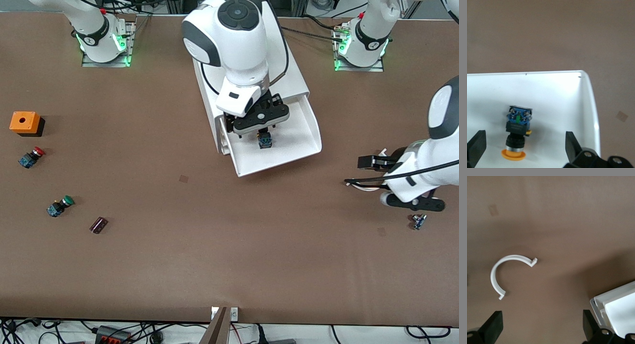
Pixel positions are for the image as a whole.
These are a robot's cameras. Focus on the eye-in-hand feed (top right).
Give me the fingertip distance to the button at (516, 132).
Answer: About 4.7 cm
